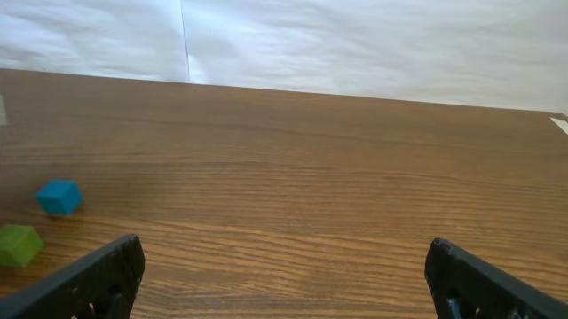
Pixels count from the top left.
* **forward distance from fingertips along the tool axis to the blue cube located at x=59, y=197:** 174 millimetres
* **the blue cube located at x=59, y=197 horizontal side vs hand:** left
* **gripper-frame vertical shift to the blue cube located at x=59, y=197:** down: 103 millimetres
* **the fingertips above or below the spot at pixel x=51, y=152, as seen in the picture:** below
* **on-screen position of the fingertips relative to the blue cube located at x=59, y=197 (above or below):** below
